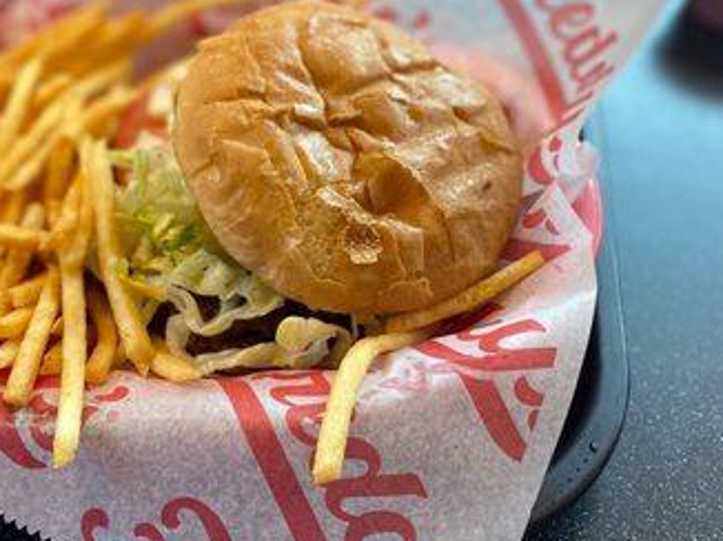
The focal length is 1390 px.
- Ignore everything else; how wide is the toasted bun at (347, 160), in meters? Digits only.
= 0.10
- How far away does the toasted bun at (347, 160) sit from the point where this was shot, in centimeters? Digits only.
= 40
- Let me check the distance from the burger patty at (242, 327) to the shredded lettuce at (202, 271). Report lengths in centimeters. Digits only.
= 2
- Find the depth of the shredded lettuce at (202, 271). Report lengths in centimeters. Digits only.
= 40
